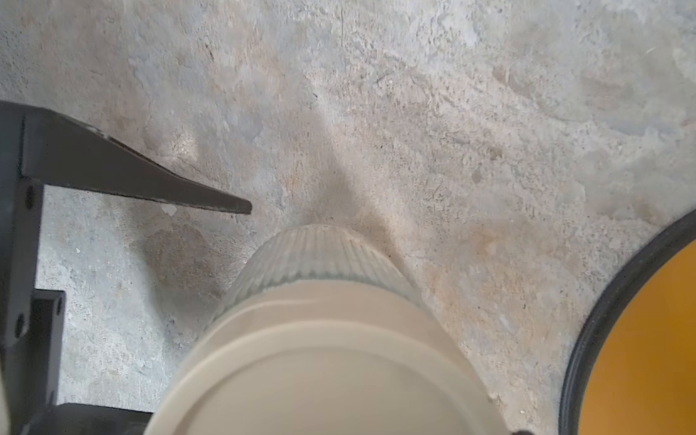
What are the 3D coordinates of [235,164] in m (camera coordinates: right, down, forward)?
(-0.063, -0.027, 0.232)

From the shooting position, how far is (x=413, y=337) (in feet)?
0.277

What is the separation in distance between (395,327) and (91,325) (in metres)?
0.243

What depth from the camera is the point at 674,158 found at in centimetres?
20.5

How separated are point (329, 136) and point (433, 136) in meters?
0.054

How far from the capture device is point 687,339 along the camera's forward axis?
0.203 metres

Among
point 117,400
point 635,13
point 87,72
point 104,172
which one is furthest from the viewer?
point 117,400

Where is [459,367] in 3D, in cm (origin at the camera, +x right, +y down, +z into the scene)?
(2.1, 2.7, 8.5)

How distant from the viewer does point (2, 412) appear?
85 millimetres

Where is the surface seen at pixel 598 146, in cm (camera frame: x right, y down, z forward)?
(12.0, -3.2, 20.8)

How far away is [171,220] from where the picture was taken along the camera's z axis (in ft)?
0.791

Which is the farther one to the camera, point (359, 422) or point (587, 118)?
point (587, 118)

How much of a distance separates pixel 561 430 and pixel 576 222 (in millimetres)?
100

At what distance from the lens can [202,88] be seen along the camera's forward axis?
0.753 feet

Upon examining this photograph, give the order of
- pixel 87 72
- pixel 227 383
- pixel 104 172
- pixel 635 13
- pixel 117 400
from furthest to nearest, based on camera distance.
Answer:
pixel 117 400 > pixel 87 72 > pixel 635 13 > pixel 104 172 > pixel 227 383

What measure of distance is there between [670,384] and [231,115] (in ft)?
0.819

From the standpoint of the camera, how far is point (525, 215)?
0.710 ft

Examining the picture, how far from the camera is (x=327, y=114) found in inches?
8.77

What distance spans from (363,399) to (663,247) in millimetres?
187

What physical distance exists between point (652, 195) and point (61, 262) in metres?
0.327

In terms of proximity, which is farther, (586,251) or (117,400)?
(117,400)

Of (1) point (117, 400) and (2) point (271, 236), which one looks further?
(1) point (117, 400)

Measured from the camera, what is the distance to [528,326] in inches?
8.78
